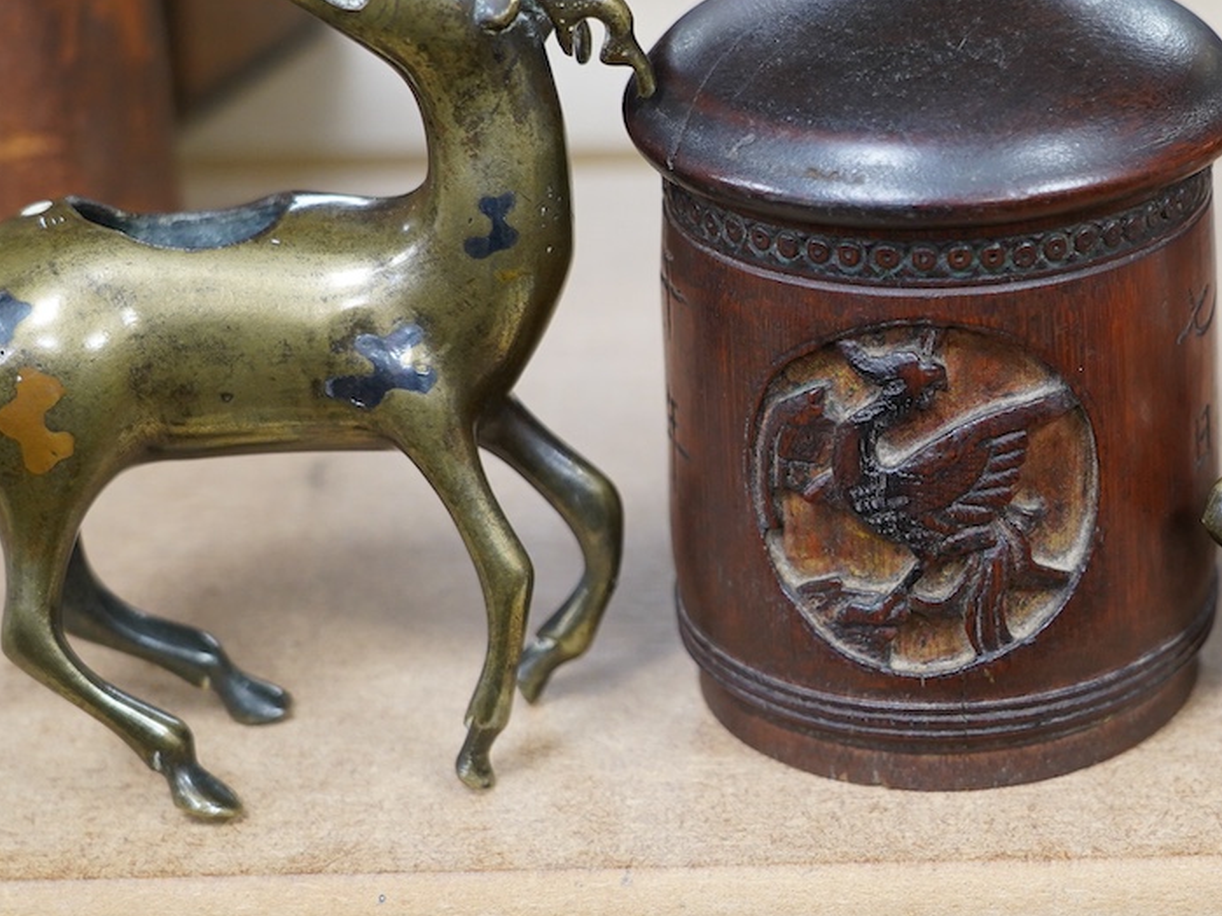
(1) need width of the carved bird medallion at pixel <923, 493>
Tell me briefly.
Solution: 62 millimetres, roughly.
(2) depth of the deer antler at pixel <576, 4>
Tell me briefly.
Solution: The camera is 670 millimetres from the deer antler at pixel <576, 4>.
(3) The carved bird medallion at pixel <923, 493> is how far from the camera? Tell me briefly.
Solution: Looks like 665 millimetres.
